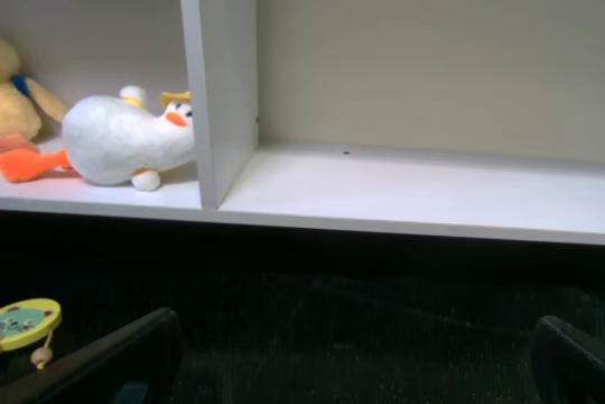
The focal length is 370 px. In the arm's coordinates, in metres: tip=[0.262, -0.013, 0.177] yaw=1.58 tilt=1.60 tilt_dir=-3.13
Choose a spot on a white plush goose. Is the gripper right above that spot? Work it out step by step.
White plush goose: at (118, 141)
Where the gripper would land: below the image
Gap right in the image ≈ -0.200 m
Gap up in the image ≈ 0.215 m
Image right, in the arm's axes = (cos(yaw), sin(yaw)) = (cos(1.58), sin(1.58)) = (-0.009, 1.000)
Image up, in the arm's axes = (-sin(yaw), cos(yaw)) = (-1.000, -0.009)
Move = gap right × image right + gap up × image up = -0.200 × (-0.009, 1.000) + 0.215 × (-1.000, -0.009) = (-0.213, -0.202) m
Target = tip + move = (0.262, -0.013) + (-0.213, -0.202) = (0.049, -0.215) m
Distance to move = √((-0.213)² + (-0.202)²) = 0.294 m
Lined up (within 0.02 m)? 0.294 ≥ 0.02, so no
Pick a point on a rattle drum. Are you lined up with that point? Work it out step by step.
Rattle drum: at (27, 326)
Where the gripper would land: below the image
Gap right in the image ≈ -0.244 m
Gap up in the image ≈ 0.126 m
Image right, in the arm's axes = (cos(yaw), sin(yaw)) = (cos(1.58), sin(1.58)) = (-0.009, 1.000)
Image up, in the arm's axes = (-sin(yaw), cos(yaw)) = (-1.000, -0.009)
Move = gap right × image right + gap up × image up = -0.244 × (-0.009, 1.000) + 0.126 × (-1.000, -0.009) = (-0.124, -0.245) m
Target = tip + move = (0.262, -0.013) + (-0.124, -0.245) = (0.138, -0.258) m
Distance to move = √((-0.124)² + (-0.245)²) = 0.275 m
Lined up (within 0.02 m)? 0.275 ≥ 0.02, so no
